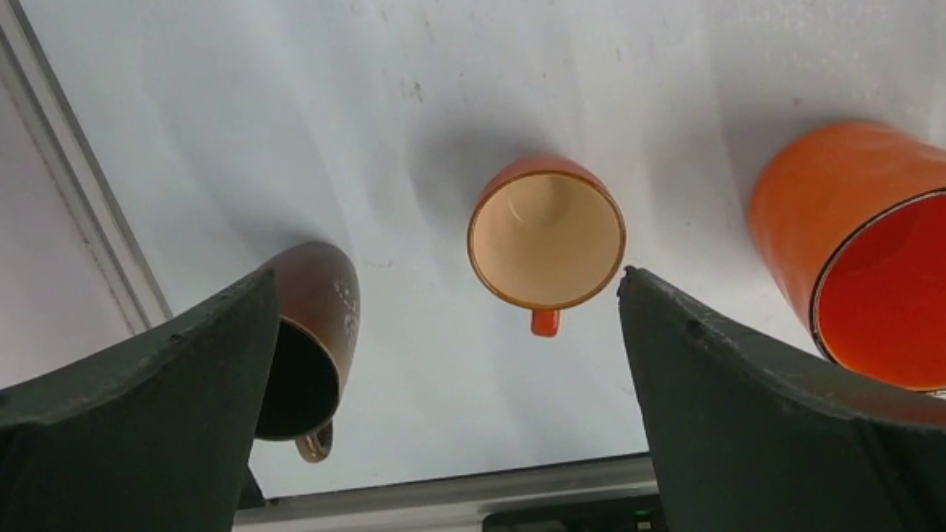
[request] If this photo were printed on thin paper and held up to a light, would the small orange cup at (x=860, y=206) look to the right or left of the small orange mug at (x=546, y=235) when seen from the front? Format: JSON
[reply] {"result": "right"}
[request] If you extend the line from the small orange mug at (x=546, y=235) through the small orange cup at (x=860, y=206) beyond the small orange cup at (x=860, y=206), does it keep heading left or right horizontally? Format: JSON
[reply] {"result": "right"}
